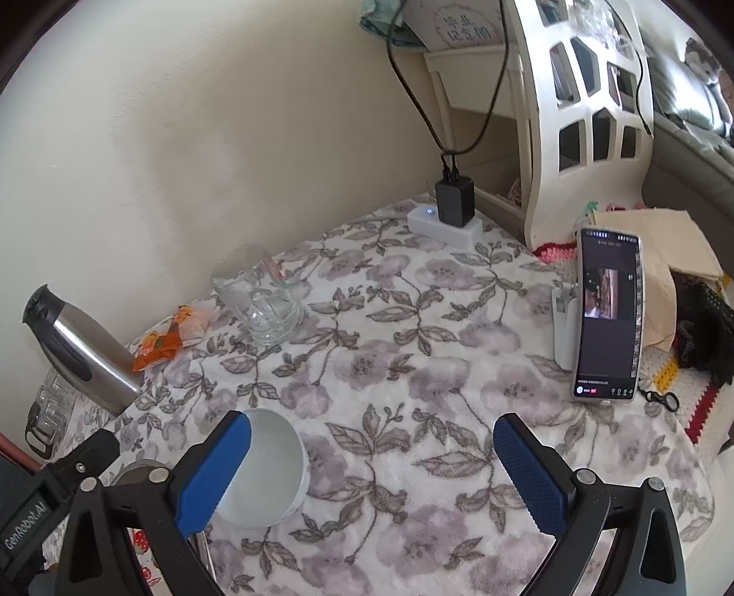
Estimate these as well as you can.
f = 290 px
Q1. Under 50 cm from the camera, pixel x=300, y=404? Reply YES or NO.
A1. YES

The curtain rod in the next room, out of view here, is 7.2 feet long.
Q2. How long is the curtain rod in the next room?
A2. The curtain rod in the next room is 7.2 feet long.

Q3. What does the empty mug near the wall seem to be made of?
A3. Clear glass

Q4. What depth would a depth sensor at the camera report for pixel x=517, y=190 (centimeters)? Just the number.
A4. 51.7

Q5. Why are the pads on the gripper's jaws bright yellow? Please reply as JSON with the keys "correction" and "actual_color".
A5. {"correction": "The pads on the gripper's jaws are not yellow.", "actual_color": "blue"}

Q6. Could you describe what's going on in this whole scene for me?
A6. A gripper with two blue-padded jaws is poised over a table covered with a floral cloth, beside a pale wall. On the table are a few household things, including a jug, a glass mug, a white round dish and a phone propped upright. A white piece of furniture with cut-out openings stands at the back, with a couch-like seat behind it.

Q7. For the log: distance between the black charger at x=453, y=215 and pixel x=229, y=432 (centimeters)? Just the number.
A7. 37.8

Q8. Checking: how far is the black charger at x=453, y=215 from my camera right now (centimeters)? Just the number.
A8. 38.5

